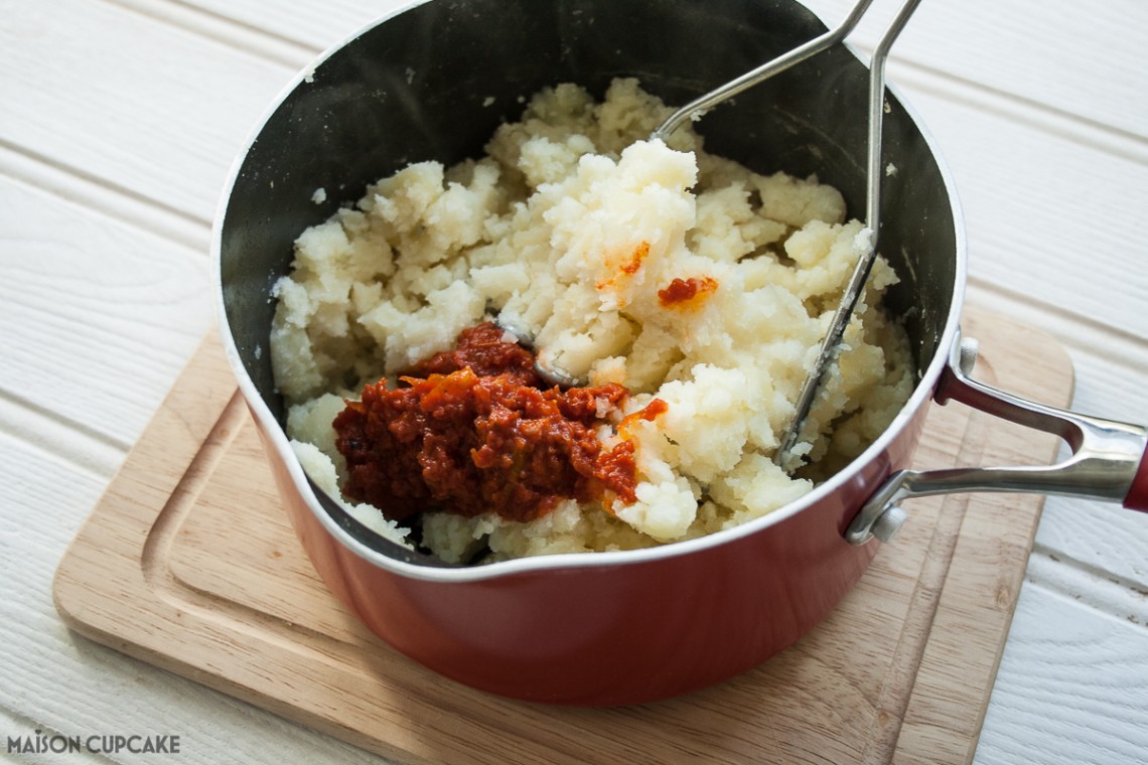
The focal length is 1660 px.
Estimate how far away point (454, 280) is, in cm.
47.1
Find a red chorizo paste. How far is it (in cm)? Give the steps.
Location: (481, 437)
Opposite edges: (336, 433), (632, 444)
Apparent size = sqrt((632 - 336)^2 + (444 - 433)^2) = 296 px
Actual size ≈ 7.7 cm
Distance = focal length * actual size / apparent size = 1660 * 7.7 / 296 = 43.2 cm
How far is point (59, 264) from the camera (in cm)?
52.9
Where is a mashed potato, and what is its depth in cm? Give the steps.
Location: (601, 313)
Opposite edges: (285, 277), (909, 354)
Apparent size = sqrt((909 - 285)^2 + (354 - 277)^2) = 629 px
Actual size ≈ 17.2 cm
Distance = focal length * actual size / apparent size = 1660 * 17.2 / 629 = 45.4 cm
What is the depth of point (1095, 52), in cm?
56.5
